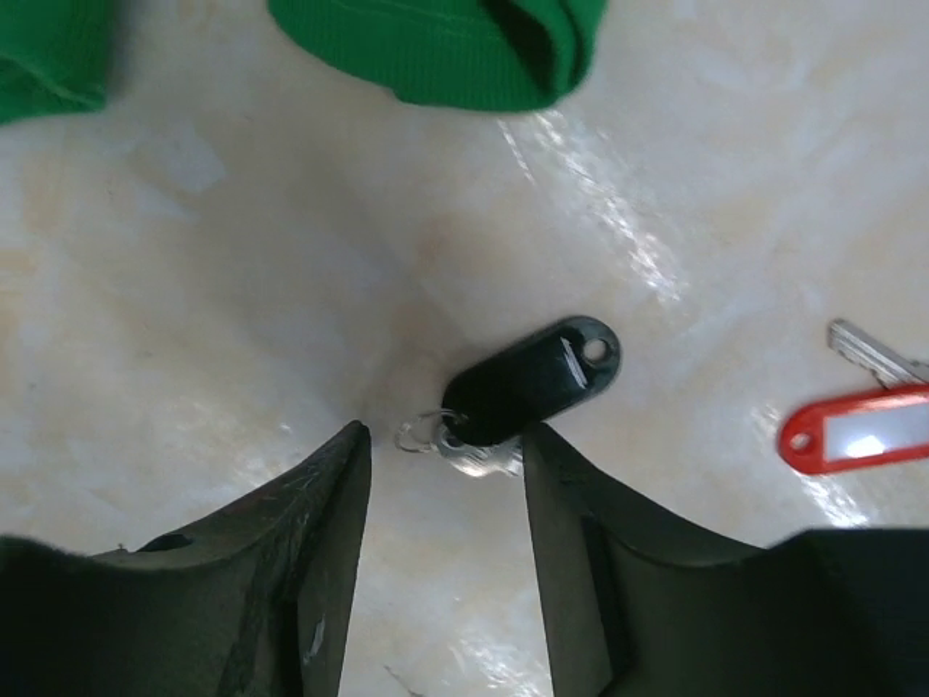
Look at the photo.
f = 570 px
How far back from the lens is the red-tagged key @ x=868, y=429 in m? Roughly 0.155 meters.
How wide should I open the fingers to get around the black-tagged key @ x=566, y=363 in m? Roughly 0.021 meters.
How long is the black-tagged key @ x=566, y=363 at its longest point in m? Roughly 0.049 meters.
